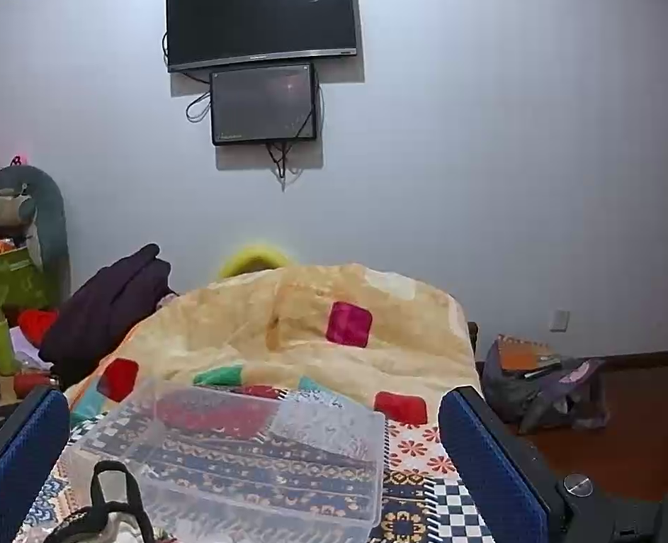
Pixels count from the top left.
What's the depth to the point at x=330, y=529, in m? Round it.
0.3
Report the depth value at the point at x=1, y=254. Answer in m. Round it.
1.4
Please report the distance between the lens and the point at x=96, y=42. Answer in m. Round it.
1.5
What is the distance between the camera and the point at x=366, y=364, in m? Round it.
0.8
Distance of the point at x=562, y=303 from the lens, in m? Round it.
1.7
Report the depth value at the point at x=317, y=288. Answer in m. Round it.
0.9
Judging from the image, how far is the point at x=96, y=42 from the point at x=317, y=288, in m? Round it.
1.5
